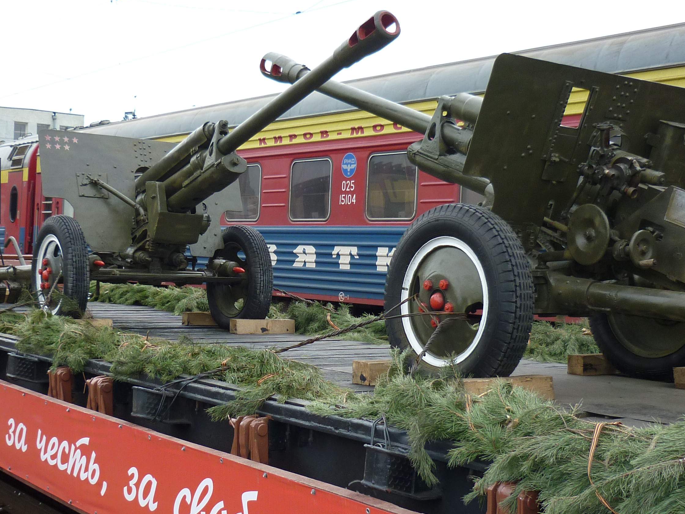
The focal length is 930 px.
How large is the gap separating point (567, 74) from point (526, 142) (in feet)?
1.01

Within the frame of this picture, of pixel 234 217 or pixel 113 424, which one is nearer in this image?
pixel 113 424

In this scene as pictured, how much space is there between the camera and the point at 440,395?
2.96m

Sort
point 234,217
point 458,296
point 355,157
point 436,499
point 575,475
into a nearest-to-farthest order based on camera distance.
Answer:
point 575,475 < point 436,499 < point 458,296 < point 355,157 < point 234,217

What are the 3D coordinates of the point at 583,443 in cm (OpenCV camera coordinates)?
(63, 49, 245)

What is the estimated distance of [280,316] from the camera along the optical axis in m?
7.09

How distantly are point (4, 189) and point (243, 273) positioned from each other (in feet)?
39.4

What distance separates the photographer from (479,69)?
960 cm

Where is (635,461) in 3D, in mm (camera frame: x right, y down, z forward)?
(708, 496, 2284)

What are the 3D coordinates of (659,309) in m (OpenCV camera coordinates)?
(1.18, 0.20, 3.52)

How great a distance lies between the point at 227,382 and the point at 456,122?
5.35 ft

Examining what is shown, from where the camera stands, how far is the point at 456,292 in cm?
364

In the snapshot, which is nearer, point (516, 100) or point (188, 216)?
point (516, 100)

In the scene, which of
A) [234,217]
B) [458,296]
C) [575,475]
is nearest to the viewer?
[575,475]

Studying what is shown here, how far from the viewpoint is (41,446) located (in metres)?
4.54

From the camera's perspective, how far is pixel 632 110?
13.3 ft

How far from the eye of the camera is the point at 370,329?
618cm

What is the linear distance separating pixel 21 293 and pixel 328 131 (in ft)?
15.3

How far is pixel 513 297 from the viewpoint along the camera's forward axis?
11.0 feet

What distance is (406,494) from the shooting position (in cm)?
282

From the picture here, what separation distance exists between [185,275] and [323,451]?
11.9ft

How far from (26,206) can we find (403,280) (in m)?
13.8

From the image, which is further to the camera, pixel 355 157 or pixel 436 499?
pixel 355 157
